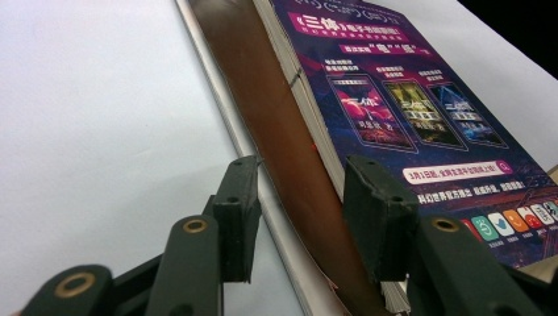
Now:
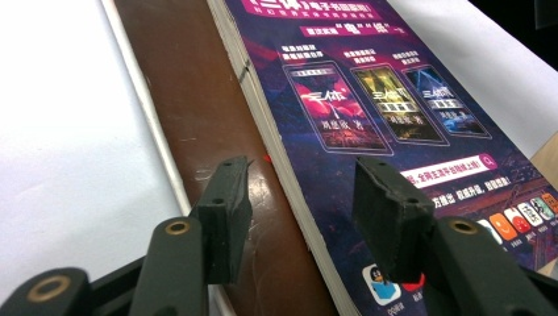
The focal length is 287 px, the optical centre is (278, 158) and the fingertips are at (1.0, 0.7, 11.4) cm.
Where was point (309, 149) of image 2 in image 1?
[349, 141]
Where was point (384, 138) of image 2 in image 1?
[411, 139]
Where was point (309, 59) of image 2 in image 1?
[347, 72]
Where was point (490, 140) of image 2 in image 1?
[506, 149]
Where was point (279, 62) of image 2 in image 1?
[323, 72]
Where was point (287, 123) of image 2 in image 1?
[331, 119]
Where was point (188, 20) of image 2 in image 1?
[249, 35]
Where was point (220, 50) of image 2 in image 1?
[274, 60]
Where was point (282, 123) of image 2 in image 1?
[328, 118]
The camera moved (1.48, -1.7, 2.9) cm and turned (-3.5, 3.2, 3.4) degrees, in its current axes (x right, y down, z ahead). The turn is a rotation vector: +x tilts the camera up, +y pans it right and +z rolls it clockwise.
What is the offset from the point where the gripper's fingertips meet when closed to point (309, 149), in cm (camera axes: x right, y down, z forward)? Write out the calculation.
Same point in image 1: (349, 141)
Lens distortion: small
Without the rotation = (349, 141) rotated by (3.5, -3.2, -3.4) degrees = (331, 120)
Shift in y = 120 - 149 = -29 px
Pixels from centre = 120 - 158 = -38 px
Depth = (focal length * move down - pixels from centre * move ahead) / shift = (287 * (-1.7) - (-38) * 2.9) / (-29) = (-487.9 - (-110.2)) / (-29) = -377.7 / (-29) = 13.0 cm
Right of the camera = (x - centre x) * depth / focal length = (309 - 278) * 13.0 / 287 = 1.4 cm
Down from the camera = (y - centre y) * depth / focal length = (149 - 158) * 13.0 / 287 = -0.4 cm
Offset = (right, down, depth) - fingertips = (1.4, -0.4, 13.0) - (1.0, 0.7, 11.4) = (0.4, -1.1, 1.6) cm
Between the fingers? no
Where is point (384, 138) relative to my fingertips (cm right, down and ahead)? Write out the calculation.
Same point in image 1: (411, 139)
Lens distortion: small
Without the rotation = (411, 139) rotated by (3.5, -3.2, -3.4) degrees = (391, 115)
Shift in y = 115 - 138 = -23 px
Pixels from centre = 115 - 158 = -43 px
Depth = (focal length * move down - pixels from centre * move ahead) / shift = (287 * (-1.7) - (-43) * 2.9) / (-23) = (-487.9 - (-124.7)) / (-23) = -363.2 / (-23) = 15.8 cm
Right of the camera = (x - centre x) * depth / focal length = (384 - 278) * 15.8 / 287 = 5.8 cm
Down from the camera = (y - centre y) * depth / focal length = (138 - 158) * 15.8 / 287 = -1.1 cm
Offset = (right, down, depth) - fingertips = (5.8, -1.1, 15.8) - (1.0, 0.7, 11.4) = (4.8, -1.8, 4.4) cm
Between the fingers? no
